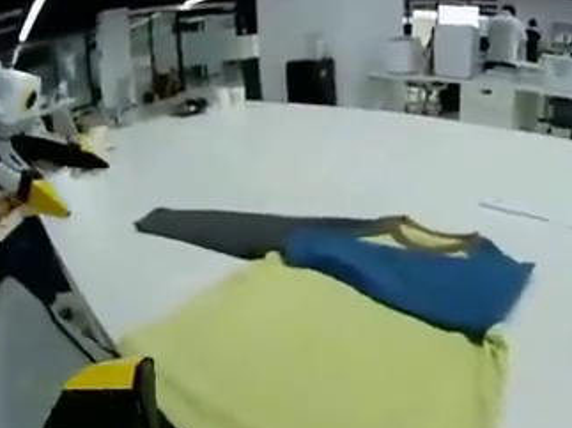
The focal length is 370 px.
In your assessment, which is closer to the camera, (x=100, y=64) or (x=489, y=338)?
(x=489, y=338)

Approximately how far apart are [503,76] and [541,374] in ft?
8.72

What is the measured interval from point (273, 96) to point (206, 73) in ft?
10.10

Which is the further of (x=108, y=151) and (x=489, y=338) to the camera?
(x=108, y=151)

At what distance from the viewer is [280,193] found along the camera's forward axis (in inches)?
29.09

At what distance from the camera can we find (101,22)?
5.31 meters

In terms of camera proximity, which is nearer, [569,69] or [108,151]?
[108,151]

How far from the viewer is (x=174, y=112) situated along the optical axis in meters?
1.77

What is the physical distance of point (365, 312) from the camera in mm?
401

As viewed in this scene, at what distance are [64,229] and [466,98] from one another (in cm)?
243.9

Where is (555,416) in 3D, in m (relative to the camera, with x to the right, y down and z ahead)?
(0.215, 0.181, 0.224)

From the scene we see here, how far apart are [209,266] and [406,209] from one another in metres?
0.34

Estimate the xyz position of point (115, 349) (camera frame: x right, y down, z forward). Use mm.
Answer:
(-206, 155, 388)

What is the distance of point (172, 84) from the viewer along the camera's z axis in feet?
20.51

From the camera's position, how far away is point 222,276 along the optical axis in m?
0.50

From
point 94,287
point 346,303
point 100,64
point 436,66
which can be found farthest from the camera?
point 100,64

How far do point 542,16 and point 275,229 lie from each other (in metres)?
7.09

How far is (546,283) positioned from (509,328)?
0.340ft

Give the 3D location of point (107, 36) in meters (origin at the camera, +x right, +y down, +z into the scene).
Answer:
(-3.268, -2.929, 5.453)

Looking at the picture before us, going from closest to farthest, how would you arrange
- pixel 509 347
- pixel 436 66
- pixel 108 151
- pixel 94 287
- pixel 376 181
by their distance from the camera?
pixel 509 347
pixel 94 287
pixel 376 181
pixel 108 151
pixel 436 66

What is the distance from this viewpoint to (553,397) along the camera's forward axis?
241mm

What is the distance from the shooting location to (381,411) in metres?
0.28

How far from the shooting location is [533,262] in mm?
402
